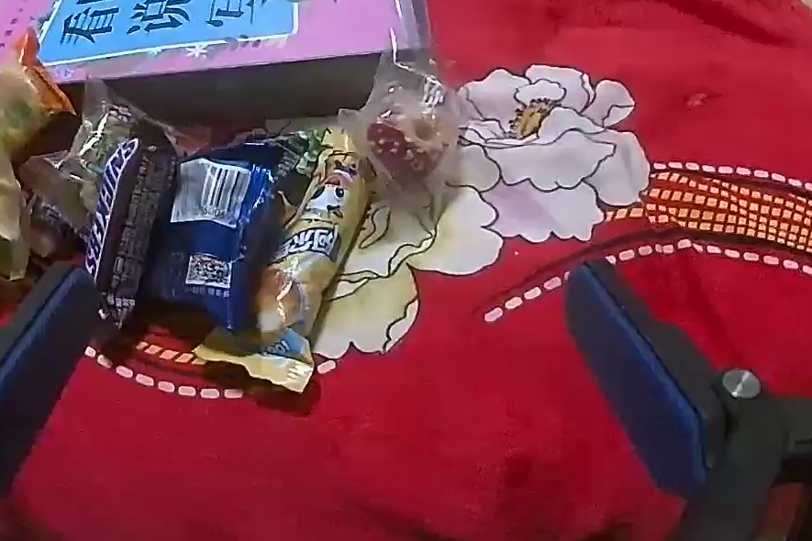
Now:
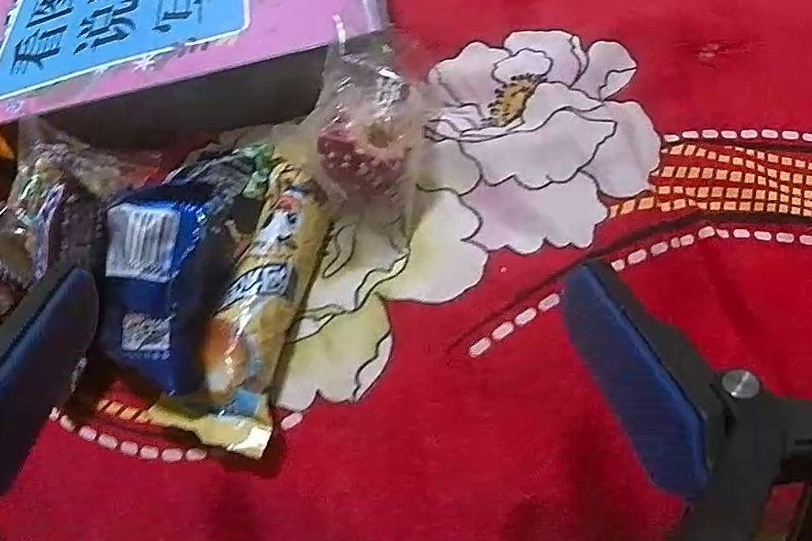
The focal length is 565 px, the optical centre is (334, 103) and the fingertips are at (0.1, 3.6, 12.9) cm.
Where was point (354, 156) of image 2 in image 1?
[402, 143]
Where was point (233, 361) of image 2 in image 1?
[284, 305]
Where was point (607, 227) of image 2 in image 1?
[603, 229]
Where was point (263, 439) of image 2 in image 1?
[305, 377]
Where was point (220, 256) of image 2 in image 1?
[275, 217]
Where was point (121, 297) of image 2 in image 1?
[189, 240]
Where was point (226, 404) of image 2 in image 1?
[272, 345]
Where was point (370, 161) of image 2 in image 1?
[415, 149]
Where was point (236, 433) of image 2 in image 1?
[280, 370]
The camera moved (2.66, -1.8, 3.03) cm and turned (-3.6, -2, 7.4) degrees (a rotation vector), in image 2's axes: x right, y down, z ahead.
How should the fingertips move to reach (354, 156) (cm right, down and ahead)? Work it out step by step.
In image 1: (402, 143)
Lens distortion: small
With the camera's turn undone = (402, 143) rotated by (3.6, 2, -7.4) degrees = (424, 97)
Shift in x = 424 - 354 = 70 px
Pixels from centre = 424 - 334 = 90 px
Depth = (focal length · move right - pixels from centre · move ahead) / shift = (565 · 2.66 - 90 · 3.03) / 70 = (1502.9 - 272.7) / 70 = 1230.2 / 70 = 17.6 cm
Right of the camera = (x - centre x) · depth / focal length = (354 - 334) · 17.6 / 565 = 0.6 cm
Down from the camera = (y - centre y) · depth / focal length = (156 - 103) · 17.6 / 565 = 1.7 cm
From the fingertips = (right, down, depth) - fingertips = (0.6, 1.7, 17.6) - (0.1, 3.6, 12.9) = (0.5, -1.9, 4.7) cm
Would the fingertips close on that exact spot? no
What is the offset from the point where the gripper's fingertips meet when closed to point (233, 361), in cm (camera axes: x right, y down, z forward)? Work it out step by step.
In image 1: (284, 305)
Lens distortion: too large to triangulate
Depth ≈ 14.7 cm
Right of the camera ≈ -2.9 cm
Down from the camera ≈ 7.4 cm
From the fingertips = (right, down, depth) - fingertips = (-2.9, 7.4, 14.7) - (0.1, 3.6, 12.9) = (-3.0, 3.8, 1.8) cm
Would the fingertips close on that exact spot? no
